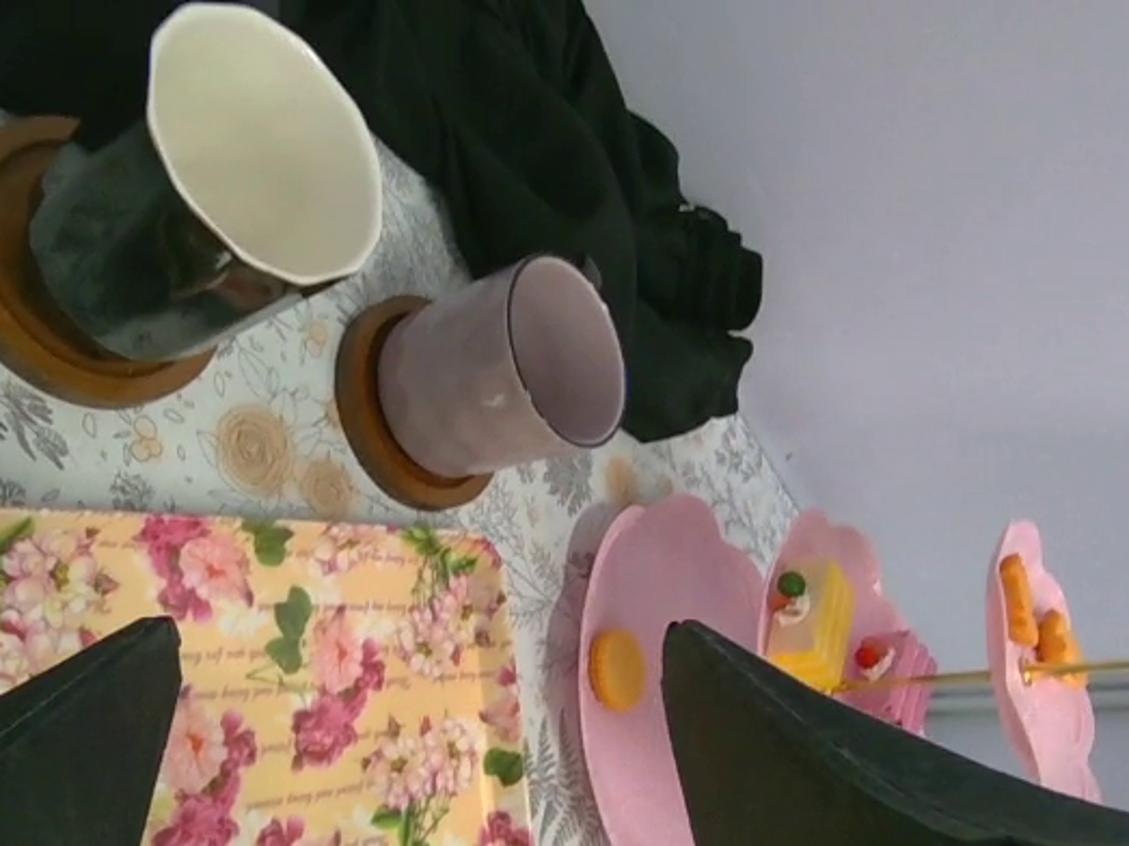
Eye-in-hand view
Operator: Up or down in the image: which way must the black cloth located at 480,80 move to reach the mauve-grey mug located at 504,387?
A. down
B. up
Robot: A.
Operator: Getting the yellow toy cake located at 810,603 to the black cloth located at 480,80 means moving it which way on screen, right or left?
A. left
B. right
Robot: A.
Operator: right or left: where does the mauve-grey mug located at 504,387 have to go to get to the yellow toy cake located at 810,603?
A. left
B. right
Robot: B.
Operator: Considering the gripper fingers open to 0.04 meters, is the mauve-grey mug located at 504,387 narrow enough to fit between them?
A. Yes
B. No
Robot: B.
